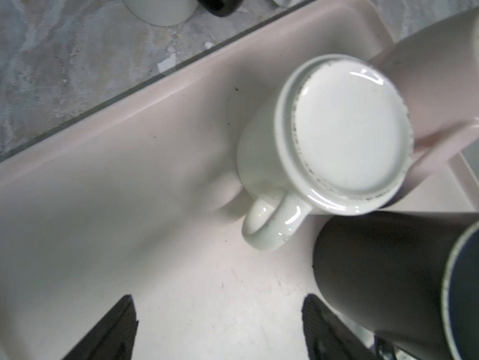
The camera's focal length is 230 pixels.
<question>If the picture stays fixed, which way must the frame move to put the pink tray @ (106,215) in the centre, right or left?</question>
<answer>Left</answer>
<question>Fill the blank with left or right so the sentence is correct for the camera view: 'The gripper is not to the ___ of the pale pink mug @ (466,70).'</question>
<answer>Right</answer>
